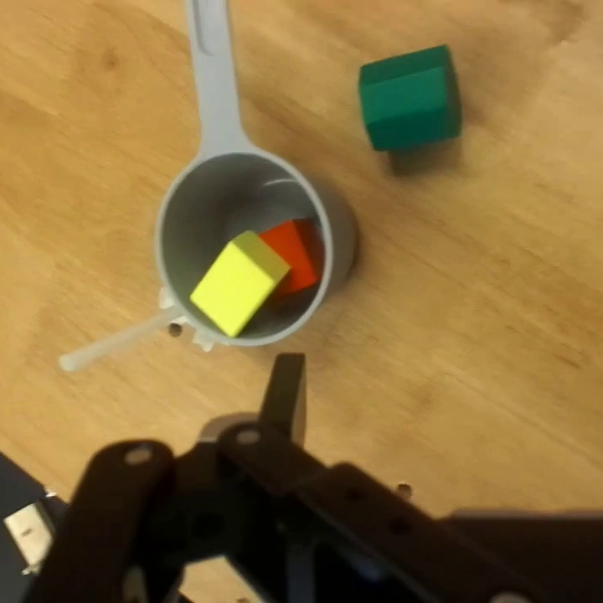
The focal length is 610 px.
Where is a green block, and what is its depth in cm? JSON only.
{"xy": [408, 86], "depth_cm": 25.5}
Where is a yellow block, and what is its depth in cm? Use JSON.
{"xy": [248, 269], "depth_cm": 26.7}
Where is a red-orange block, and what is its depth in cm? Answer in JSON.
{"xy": [293, 239], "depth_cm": 29.0}
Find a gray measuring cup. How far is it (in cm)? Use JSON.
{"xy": [240, 191], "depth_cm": 31.7}
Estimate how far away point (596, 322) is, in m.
0.29
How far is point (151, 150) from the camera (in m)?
0.34
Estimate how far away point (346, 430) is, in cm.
33.7
